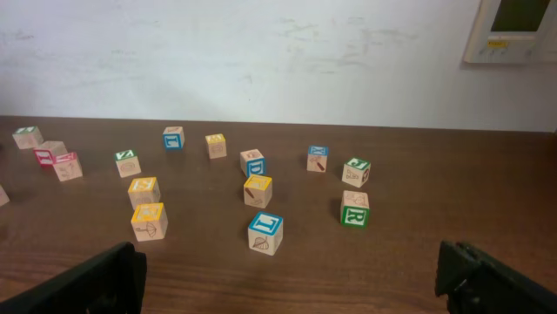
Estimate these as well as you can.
the green-faced cube at 354,205 lateral side: right
range to the wooden cube at 150,221 from gripper tips: 26.4 centimeters
the green-faced cube at 354,205 z distance from camera: 34.0 centimeters
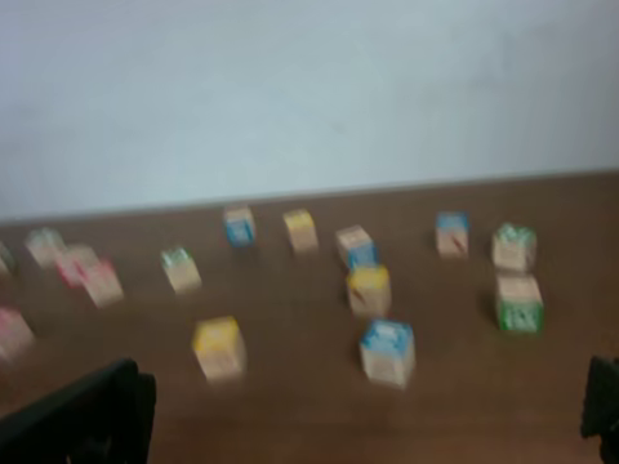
the wooden cube at 369,281 lateral side: right
the wooden cube at 369,281 z distance from camera: 37.9 centimeters
